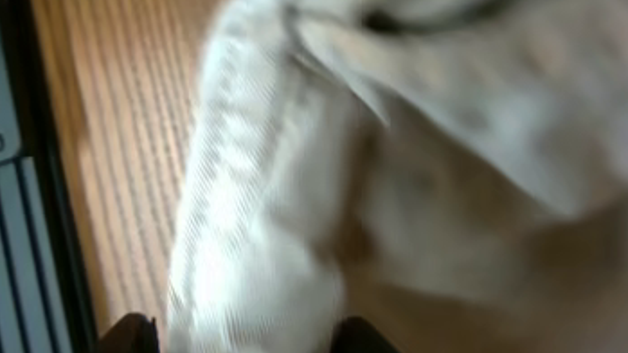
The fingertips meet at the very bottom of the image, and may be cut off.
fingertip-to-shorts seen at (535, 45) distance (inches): 5.3
